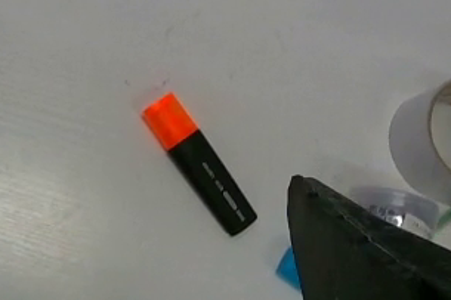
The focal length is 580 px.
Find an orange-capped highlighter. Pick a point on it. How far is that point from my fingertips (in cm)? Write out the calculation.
Where the fingertips would meet: pixel (127, 185), depth ≈ 14.9 cm
Orange-capped highlighter: pixel (169, 121), depth ≈ 38.8 cm
Forward = object depth - fingertip depth = 38.8 - 14.9 = 23.9 cm
Right of the fingertips ≈ 1.8 cm
Down from the fingertips ≈ -1.6 cm
Distance = √(forward² + right² + down²) = √(23.9² + 1.8² + (-1.6)²) = 24.0 cm
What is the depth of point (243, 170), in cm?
40.5
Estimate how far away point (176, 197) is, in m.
0.392
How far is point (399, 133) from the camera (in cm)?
42.9
